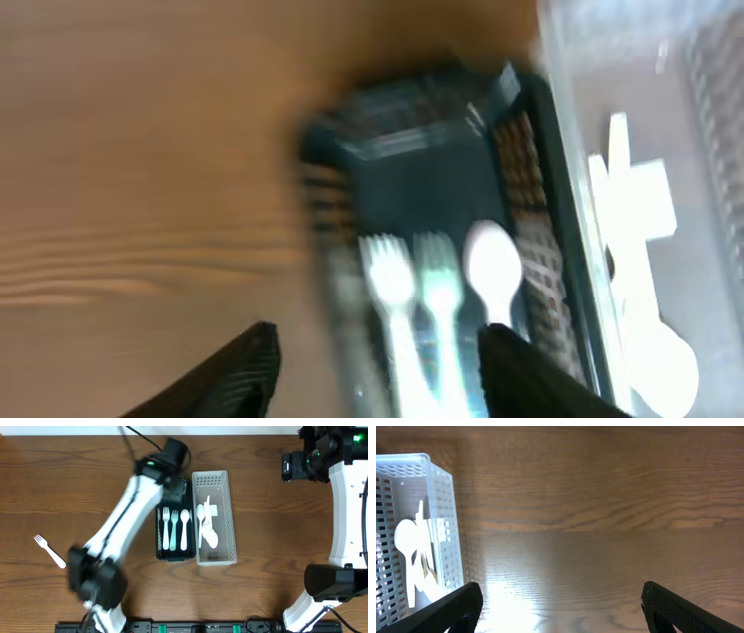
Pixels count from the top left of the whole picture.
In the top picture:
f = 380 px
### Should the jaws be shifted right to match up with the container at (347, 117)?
No.

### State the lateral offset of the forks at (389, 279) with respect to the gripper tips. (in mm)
Right: 11 mm.

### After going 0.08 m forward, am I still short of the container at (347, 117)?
Yes.

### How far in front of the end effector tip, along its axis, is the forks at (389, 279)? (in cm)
14.8 cm.

